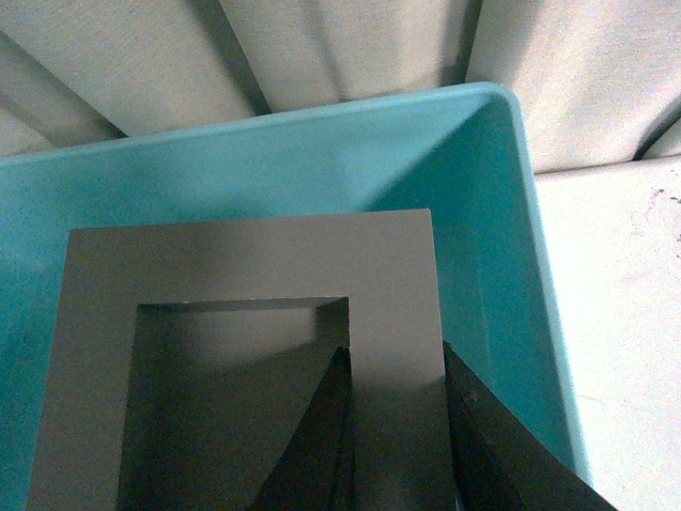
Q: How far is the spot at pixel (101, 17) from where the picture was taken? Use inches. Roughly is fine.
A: I'd estimate 5 inches.
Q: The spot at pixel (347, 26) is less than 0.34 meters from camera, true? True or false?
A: true
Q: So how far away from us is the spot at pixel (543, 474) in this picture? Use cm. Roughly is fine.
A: The camera is 6 centimeters from the spot at pixel (543, 474).
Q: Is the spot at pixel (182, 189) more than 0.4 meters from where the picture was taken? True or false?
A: false
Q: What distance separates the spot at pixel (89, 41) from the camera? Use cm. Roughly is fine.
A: The spot at pixel (89, 41) sits about 14 centimeters away.
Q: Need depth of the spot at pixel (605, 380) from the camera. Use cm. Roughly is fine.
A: 21 centimeters.
